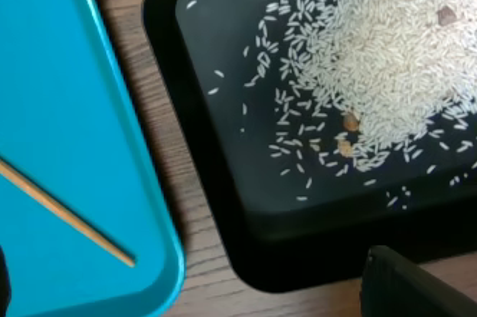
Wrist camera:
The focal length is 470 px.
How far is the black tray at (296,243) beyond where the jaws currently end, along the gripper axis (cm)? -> 15.6 centimetres
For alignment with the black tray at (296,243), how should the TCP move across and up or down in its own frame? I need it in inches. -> right 2.8 inches; down 5.1 inches
